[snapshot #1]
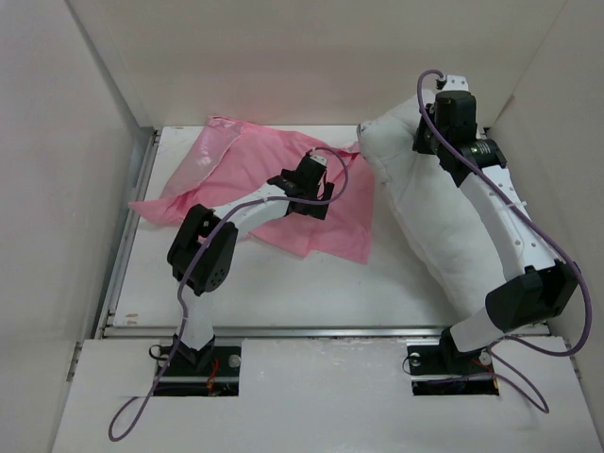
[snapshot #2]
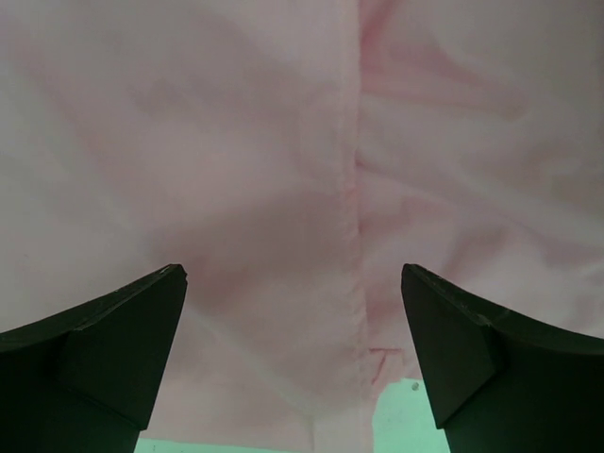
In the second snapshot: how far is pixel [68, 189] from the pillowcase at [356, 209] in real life 16.0 cm.
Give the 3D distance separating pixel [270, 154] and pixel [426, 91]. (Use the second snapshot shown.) 8.9 cm.
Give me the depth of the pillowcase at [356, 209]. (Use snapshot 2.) 20.6 cm.
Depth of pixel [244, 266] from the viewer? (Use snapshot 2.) 21.4 cm.
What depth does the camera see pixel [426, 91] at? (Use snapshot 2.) 19.2 cm.
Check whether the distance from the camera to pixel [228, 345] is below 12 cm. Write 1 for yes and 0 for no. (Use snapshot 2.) 0
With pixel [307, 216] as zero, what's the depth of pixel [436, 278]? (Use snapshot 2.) -8.5 cm.
